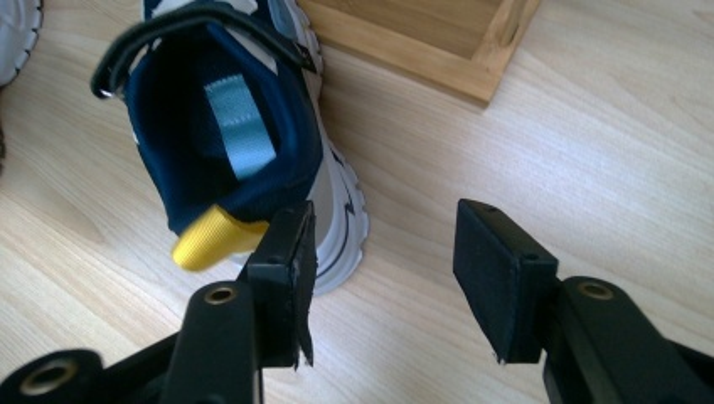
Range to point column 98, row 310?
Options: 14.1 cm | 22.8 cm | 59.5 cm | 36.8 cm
22.8 cm
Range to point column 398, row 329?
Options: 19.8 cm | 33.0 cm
19.8 cm
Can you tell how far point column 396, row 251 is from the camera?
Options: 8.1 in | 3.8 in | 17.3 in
8.1 in
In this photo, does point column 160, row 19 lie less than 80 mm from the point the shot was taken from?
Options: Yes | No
No
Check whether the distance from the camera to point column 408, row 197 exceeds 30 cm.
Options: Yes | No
No
